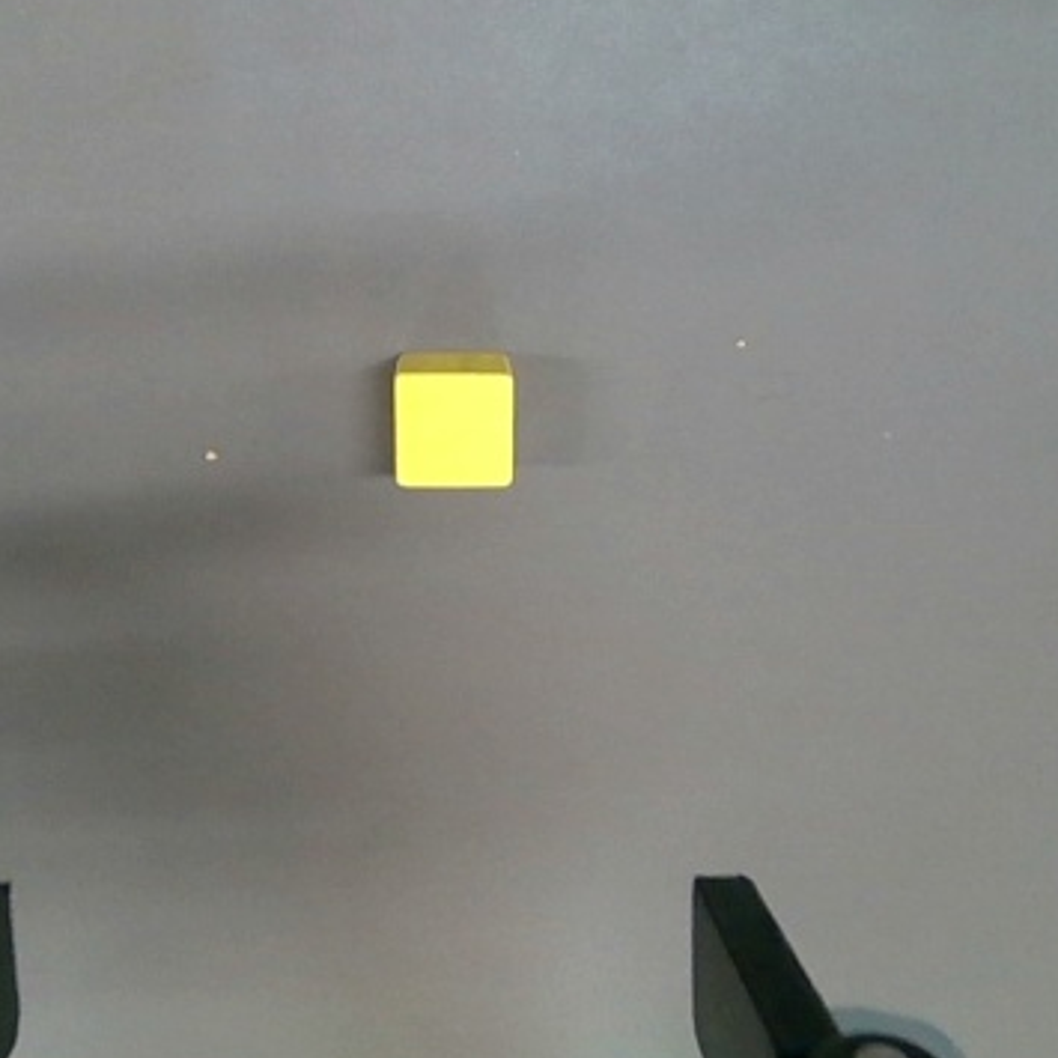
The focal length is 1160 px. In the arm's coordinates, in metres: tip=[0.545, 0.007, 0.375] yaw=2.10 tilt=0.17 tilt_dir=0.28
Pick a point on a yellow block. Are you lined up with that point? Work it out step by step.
Yellow block: pixel (454, 394)
Where the gripper would land: (429, 402)
Gap right in the picture ≈ 0.010 m
Gap up in the picture ≈ 0.003 m
Picture right, in the arm's axes = (cos(yaw), sin(yaw)) = (cos(2.10), sin(2.10)) = (-0.505, 0.863)
Picture up, in the arm's axes = (-sin(yaw), cos(yaw)) = (-0.863, -0.505)
Move = gap right * picture right + gap up * picture up = 0.010 * (-0.505, 0.863) + 0.003 * (-0.863, -0.505) = (-0.008, 0.007) m
New position = tip + move = (0.545, 0.007) + (-0.008, 0.007) = (0.537, 0.014) m
Length of the move = sqrt((-0.008)^2 + 0.007^2) = 0.011 m
Lined up (within 0.02 m)? 0.011 < 0.02, so yes
